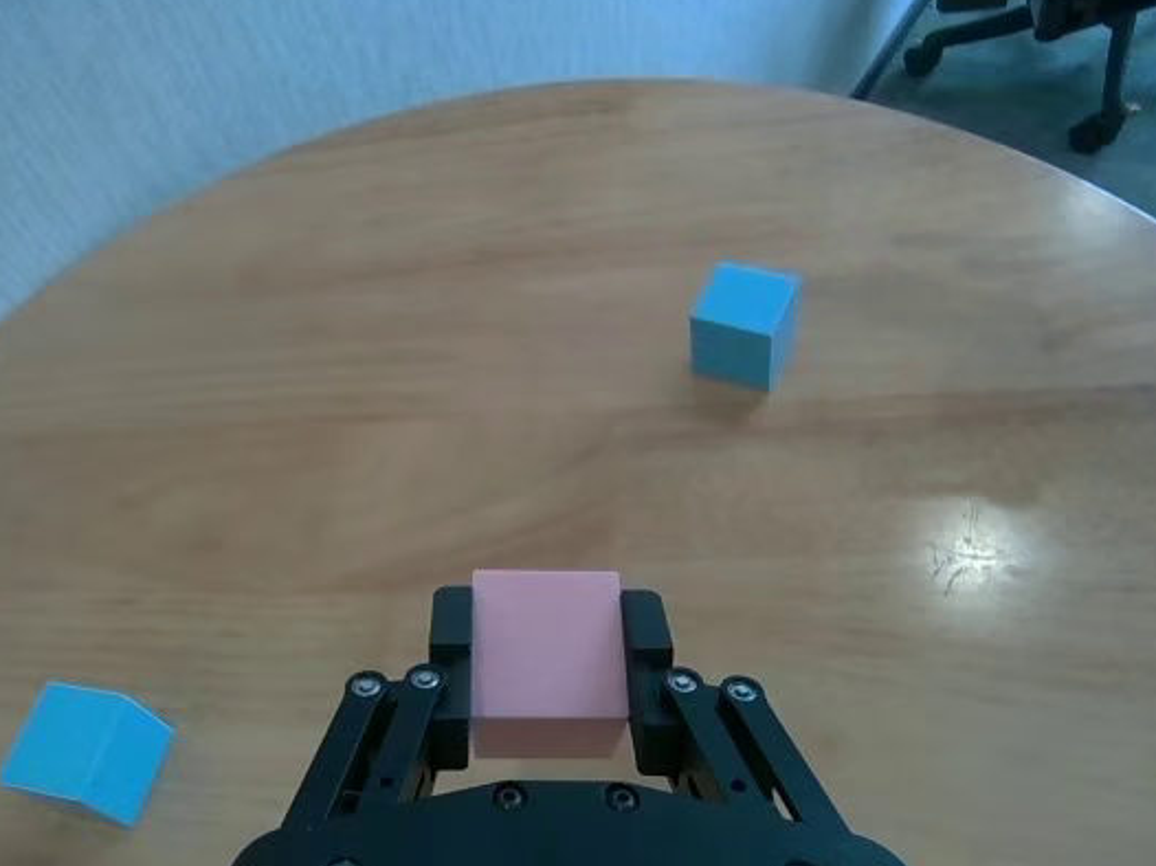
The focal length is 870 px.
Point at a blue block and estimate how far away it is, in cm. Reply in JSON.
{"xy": [91, 748], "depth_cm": 24.7}
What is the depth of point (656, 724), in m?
0.139
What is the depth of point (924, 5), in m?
1.752
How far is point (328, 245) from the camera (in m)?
0.426
